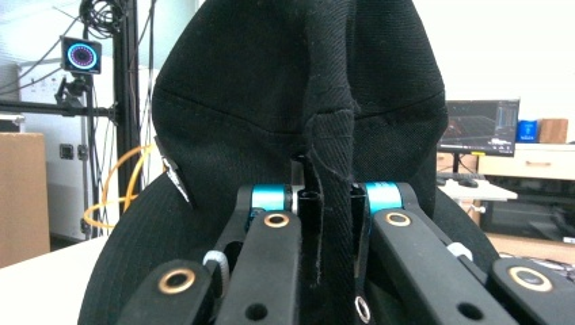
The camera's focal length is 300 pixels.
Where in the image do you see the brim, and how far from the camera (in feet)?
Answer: <332, 203>, 0.3 feet
